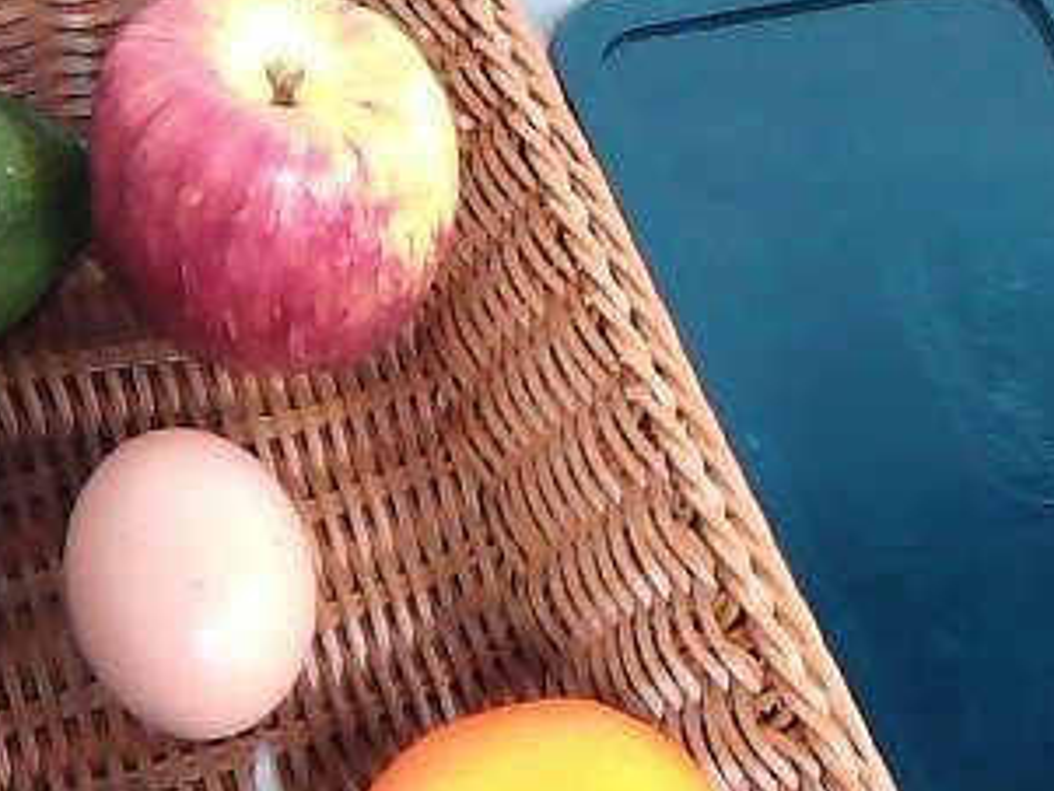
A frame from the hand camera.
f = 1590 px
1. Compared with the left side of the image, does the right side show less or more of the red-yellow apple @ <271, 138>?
less
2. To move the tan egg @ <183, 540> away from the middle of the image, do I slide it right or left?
left
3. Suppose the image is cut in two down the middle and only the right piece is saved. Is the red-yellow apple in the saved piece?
no
